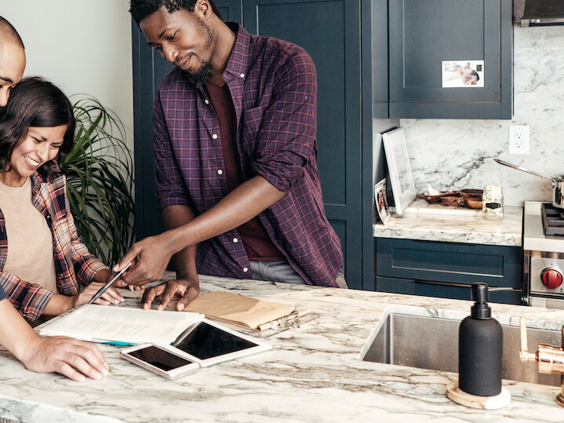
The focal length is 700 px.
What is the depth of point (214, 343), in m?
1.367
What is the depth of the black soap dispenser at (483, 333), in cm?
109.9
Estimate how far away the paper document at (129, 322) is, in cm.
148.0
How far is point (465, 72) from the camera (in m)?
2.857
